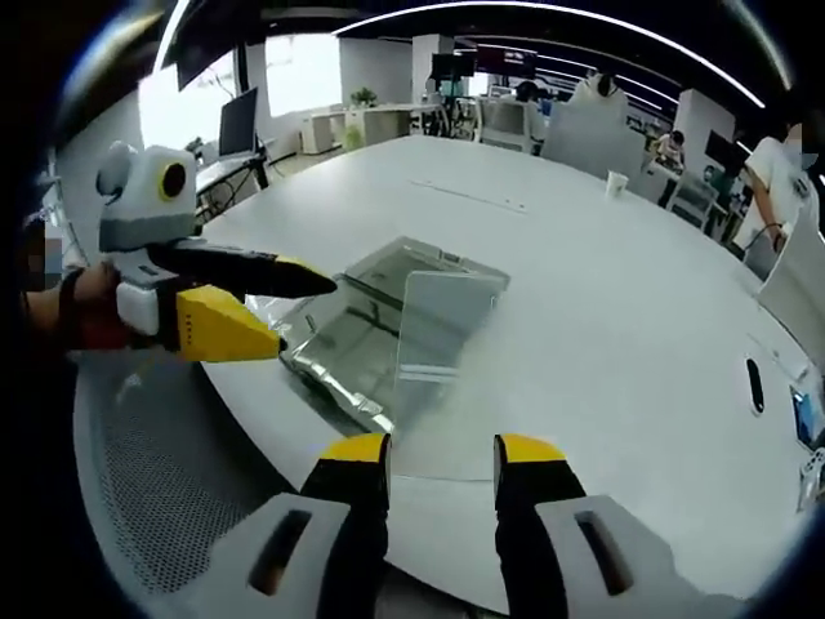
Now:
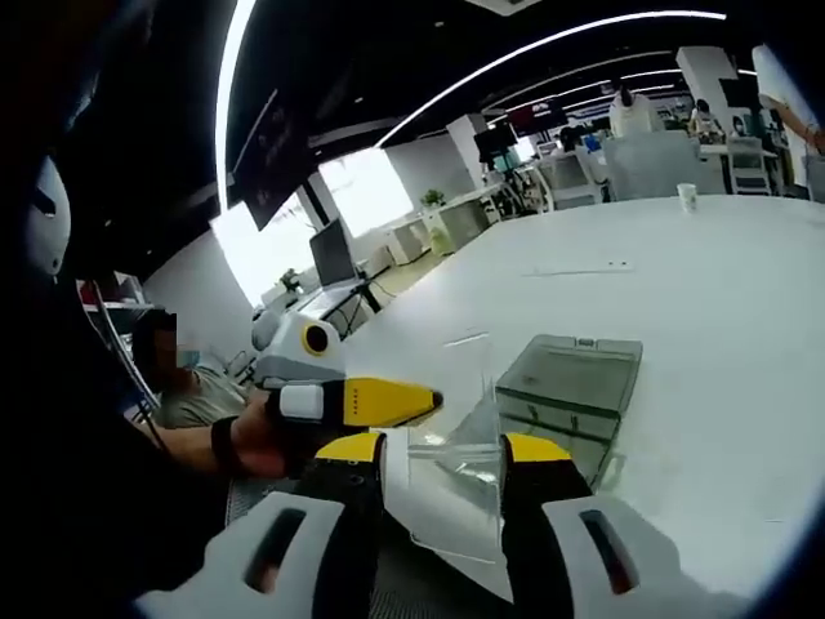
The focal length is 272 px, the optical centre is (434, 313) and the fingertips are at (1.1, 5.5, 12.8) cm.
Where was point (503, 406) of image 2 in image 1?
[346, 298]
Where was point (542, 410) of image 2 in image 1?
[384, 310]
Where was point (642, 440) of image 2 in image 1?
[483, 367]
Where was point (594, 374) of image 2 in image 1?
[450, 289]
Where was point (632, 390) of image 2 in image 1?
[486, 316]
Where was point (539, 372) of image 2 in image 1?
[392, 271]
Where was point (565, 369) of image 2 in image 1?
[420, 276]
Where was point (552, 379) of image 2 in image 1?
[403, 282]
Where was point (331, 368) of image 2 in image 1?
[180, 214]
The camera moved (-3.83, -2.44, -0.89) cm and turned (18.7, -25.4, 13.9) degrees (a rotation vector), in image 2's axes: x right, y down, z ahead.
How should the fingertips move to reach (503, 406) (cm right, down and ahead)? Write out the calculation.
In image 1: (346, 298)
Lens distortion: too large to triangulate
Estimated depth ≈ 32.1 cm
Right of the camera ≈ 8.7 cm
Down from the camera ≈ 11.8 cm
From the fingertips = (right, down, depth) − fingertips = (8.7, 11.8, 32.1) − (1.1, 5.5, 12.8) = (7.6, 6.3, 19.3) cm
Between the fingers? no
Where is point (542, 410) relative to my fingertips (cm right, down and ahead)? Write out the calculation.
In image 1: (384, 310)
Lens distortion: too large to triangulate
Estimated depth ≈ 27.7 cm
Right of the camera ≈ 12.2 cm
Down from the camera ≈ 11.0 cm
From the fingertips = (right, down, depth) − fingertips = (12.2, 11.0, 27.7) − (1.1, 5.5, 12.8) = (11.1, 5.5, 14.9) cm
Between the fingers? no
